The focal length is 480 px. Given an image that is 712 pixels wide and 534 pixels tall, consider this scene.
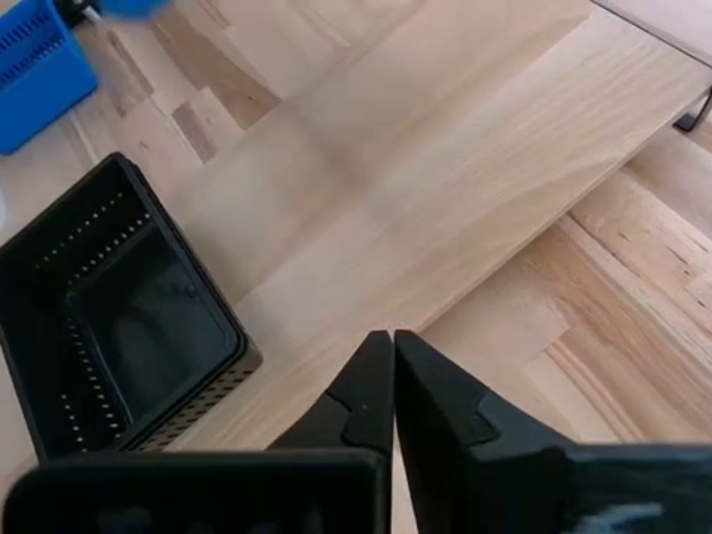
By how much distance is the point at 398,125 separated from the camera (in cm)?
32.2

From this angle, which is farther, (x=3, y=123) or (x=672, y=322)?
(x=3, y=123)

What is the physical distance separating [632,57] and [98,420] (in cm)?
38.1

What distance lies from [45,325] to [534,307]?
0.30 m

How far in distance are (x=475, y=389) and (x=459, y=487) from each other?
0.059 ft

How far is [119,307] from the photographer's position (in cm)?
31.9

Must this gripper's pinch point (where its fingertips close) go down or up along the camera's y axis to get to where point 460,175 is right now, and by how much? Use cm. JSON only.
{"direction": "up", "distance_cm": 7.5}

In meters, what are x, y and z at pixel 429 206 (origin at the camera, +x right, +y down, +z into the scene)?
(0.045, -0.037, 0.295)

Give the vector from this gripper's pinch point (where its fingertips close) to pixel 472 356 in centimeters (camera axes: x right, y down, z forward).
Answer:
(6.3, 3.7, 18.9)

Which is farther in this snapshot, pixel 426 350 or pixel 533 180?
pixel 533 180

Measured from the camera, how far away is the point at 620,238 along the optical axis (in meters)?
0.30

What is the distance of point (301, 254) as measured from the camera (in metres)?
0.31

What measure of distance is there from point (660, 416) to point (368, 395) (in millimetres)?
257

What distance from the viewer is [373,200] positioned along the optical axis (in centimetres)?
30.7

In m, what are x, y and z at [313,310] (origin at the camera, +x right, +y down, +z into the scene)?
(-0.025, 0.026, 0.291)

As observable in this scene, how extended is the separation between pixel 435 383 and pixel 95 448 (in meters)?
0.24

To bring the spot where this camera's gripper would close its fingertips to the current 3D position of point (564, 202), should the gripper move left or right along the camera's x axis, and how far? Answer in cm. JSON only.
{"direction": "right", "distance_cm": 10.9}

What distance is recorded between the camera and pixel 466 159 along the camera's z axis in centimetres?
29.9

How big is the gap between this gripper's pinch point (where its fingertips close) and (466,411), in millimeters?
42

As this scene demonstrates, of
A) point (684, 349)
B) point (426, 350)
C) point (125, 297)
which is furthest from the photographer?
point (125, 297)

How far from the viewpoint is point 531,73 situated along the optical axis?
1.010ft

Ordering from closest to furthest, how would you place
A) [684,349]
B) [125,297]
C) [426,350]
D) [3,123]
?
1. [426,350]
2. [684,349]
3. [125,297]
4. [3,123]

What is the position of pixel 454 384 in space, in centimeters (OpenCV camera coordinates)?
(1.6, 1.9, 7.7)

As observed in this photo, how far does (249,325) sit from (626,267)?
0.23 meters

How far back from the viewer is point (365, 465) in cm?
3.4

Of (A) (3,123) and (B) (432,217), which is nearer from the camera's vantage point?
(B) (432,217)

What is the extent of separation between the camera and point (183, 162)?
0.42 m
